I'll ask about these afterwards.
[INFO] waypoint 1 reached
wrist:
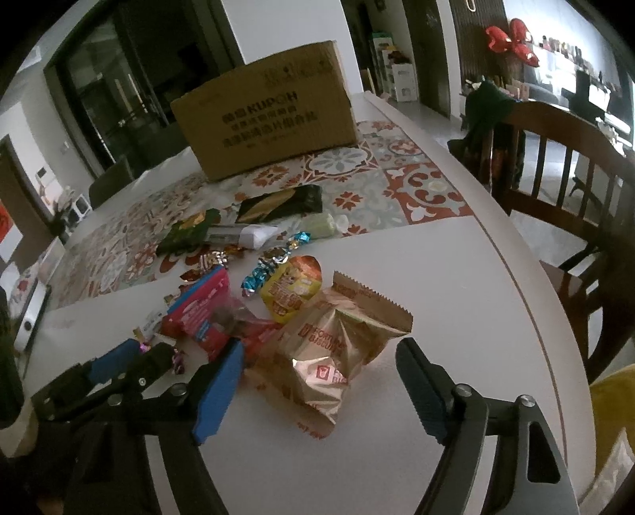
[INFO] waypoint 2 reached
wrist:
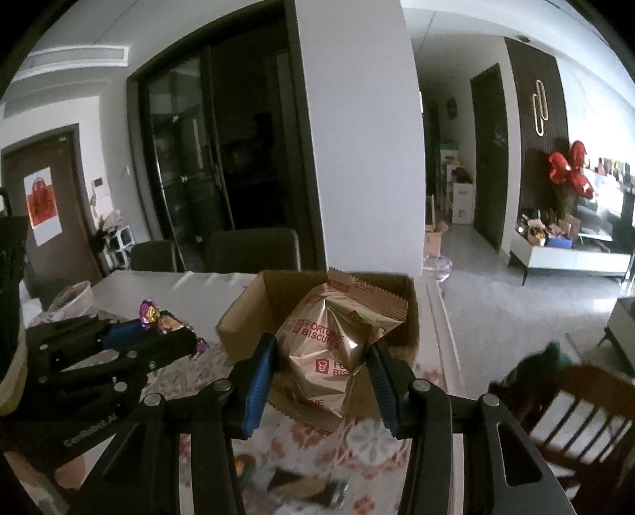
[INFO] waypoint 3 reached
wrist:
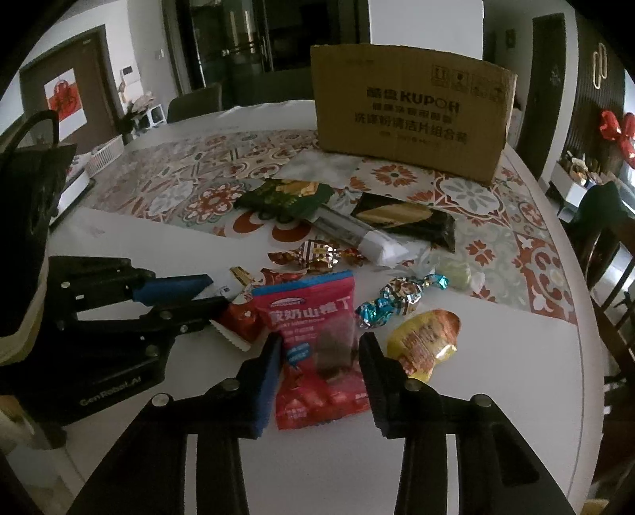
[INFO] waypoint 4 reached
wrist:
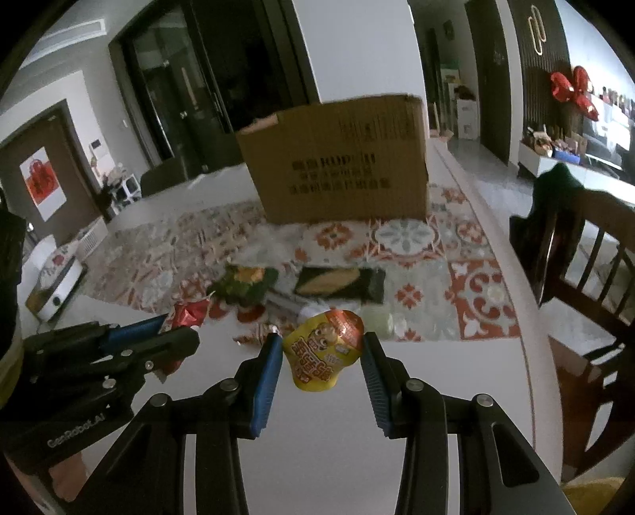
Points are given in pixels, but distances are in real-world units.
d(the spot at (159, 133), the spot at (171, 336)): 2193 mm
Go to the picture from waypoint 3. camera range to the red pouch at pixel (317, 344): 109 mm
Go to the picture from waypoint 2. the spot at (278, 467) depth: 232 mm
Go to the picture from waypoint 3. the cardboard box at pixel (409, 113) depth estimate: 214 mm
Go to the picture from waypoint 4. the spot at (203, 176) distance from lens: 751 mm
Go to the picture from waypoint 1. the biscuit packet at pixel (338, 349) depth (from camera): 106 mm
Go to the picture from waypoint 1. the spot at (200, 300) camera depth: 157 mm
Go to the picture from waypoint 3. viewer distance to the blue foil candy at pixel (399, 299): 133 mm
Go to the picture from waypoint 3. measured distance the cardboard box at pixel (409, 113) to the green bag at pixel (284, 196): 169 mm
